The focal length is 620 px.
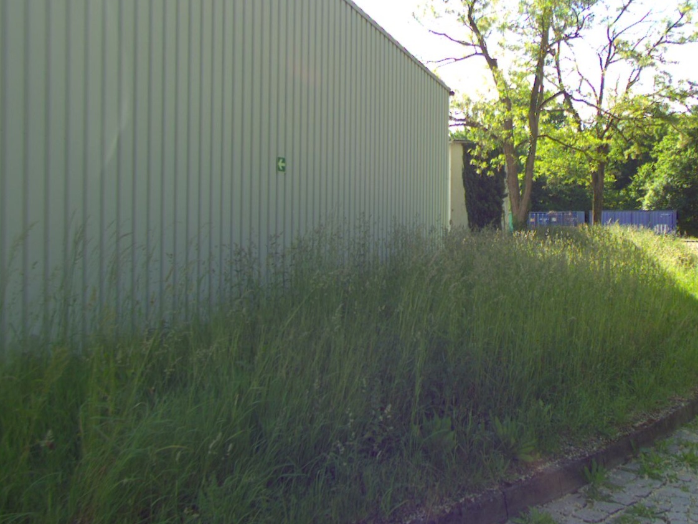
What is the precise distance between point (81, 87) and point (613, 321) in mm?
5223

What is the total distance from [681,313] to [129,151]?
20.6ft

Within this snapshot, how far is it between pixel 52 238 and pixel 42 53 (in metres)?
1.46

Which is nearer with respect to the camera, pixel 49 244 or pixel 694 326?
pixel 49 244

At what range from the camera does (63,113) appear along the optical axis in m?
5.37

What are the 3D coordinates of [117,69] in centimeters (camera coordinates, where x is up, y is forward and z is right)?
(174, 586, -216)

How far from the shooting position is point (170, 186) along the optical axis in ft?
21.4

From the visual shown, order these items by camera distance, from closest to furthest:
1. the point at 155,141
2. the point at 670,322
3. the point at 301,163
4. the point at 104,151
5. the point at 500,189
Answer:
the point at 104,151, the point at 155,141, the point at 670,322, the point at 301,163, the point at 500,189

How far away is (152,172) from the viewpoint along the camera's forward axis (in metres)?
6.28

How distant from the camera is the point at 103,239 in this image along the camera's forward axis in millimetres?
5833

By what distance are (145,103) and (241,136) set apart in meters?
1.52

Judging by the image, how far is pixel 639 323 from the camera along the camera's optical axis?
19.7ft

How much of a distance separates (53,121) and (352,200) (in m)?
5.32

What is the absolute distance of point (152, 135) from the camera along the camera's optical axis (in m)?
6.24

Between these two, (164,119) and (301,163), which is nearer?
(164,119)

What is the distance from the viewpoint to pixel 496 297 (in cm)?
484

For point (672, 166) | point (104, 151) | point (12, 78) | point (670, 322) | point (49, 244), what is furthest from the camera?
point (672, 166)

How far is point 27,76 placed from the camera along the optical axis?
508 cm

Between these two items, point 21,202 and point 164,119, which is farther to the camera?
point 164,119

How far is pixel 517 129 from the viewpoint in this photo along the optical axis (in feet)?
78.0

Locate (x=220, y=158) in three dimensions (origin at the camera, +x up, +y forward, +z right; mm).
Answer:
(1152, 7174, -1467)

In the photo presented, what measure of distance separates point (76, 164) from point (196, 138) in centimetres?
154

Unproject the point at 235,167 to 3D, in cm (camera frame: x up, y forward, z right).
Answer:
(108, 738, -135)
